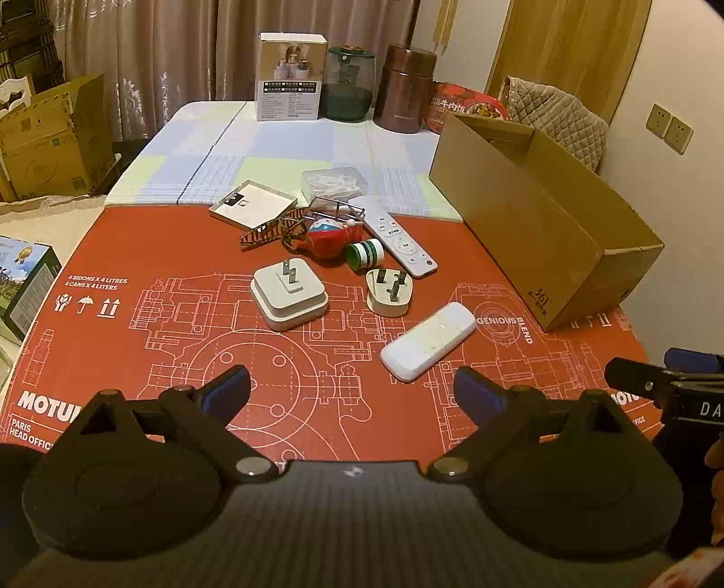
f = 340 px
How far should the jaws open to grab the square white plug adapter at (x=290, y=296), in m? 0.064
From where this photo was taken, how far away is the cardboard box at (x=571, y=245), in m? 0.300
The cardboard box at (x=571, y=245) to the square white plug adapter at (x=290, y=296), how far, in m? 0.292
